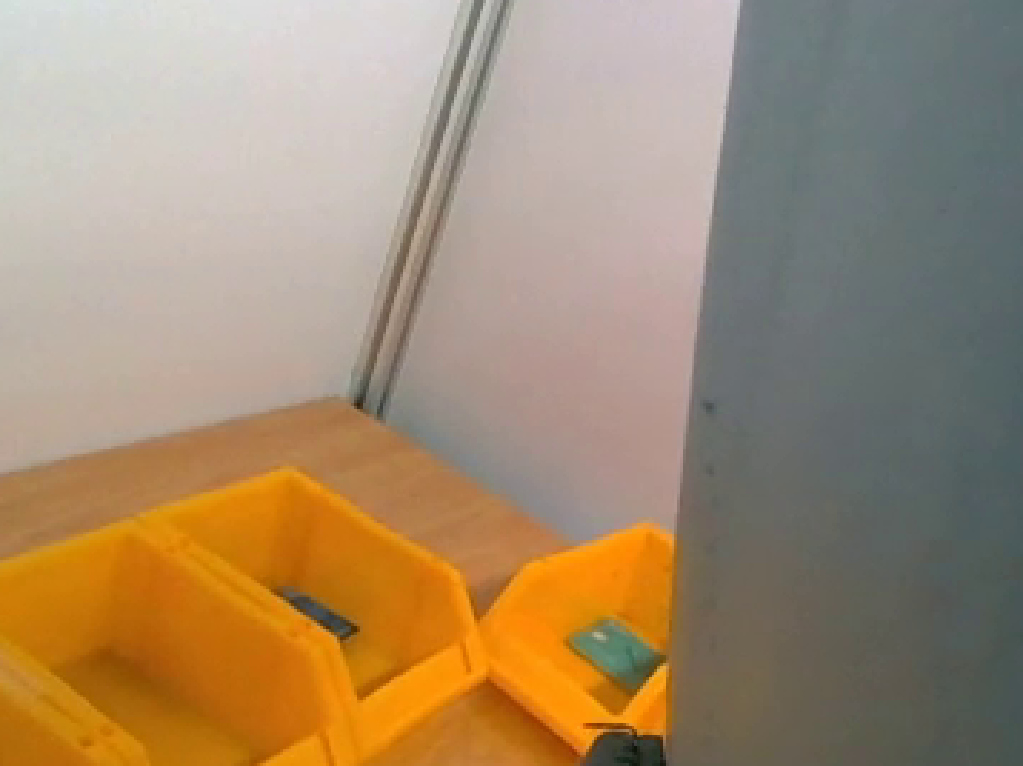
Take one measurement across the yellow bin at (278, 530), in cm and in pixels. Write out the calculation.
Real span ≈ 18.1 cm
Edge pixels: (247, 482), (444, 701)
Span in the image = sqrt((444 - 247)^2 + (701 - 482)^2) = 295 px
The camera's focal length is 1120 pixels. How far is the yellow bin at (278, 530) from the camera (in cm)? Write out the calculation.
Distance = focal length * real span / span in the image = 1120 * 18.1 / 295 = 68.7 cm
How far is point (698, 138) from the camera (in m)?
0.858
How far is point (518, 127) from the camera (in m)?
0.922
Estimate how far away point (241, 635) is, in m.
0.572
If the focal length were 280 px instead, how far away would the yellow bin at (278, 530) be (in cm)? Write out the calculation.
Distance = focal length * real span / span in the image = 280 * 18.1 / 295 = 17.2 cm
